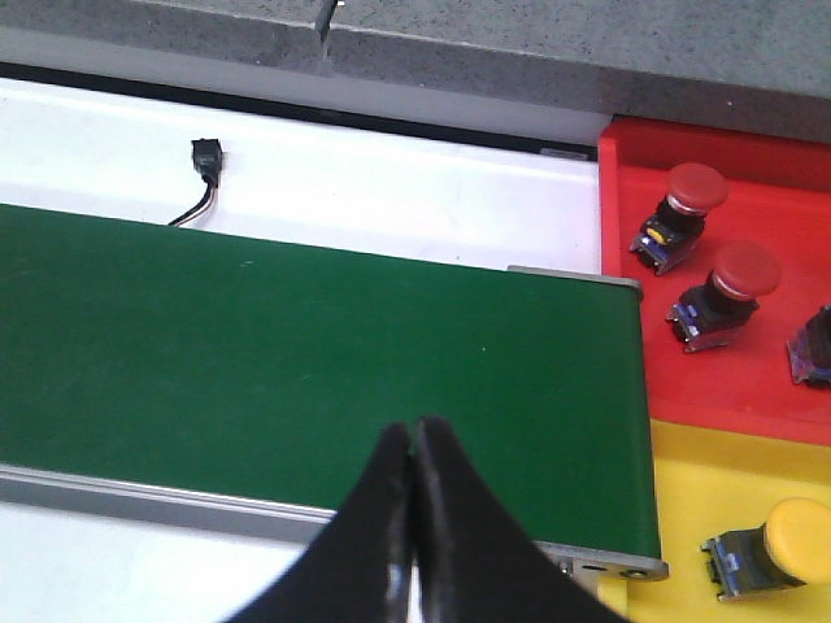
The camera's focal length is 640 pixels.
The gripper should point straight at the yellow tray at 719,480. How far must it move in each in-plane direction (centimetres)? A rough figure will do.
right: 17 / down: 16

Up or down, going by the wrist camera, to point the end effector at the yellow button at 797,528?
down

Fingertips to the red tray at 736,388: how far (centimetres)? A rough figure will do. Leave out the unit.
36

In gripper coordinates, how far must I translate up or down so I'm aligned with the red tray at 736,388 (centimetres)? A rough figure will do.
down: 13

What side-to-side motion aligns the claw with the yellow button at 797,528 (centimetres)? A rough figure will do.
right: 17

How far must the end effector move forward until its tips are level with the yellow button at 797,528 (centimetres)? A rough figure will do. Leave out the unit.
14

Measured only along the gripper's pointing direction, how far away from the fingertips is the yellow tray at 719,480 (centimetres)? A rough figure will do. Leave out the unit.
22

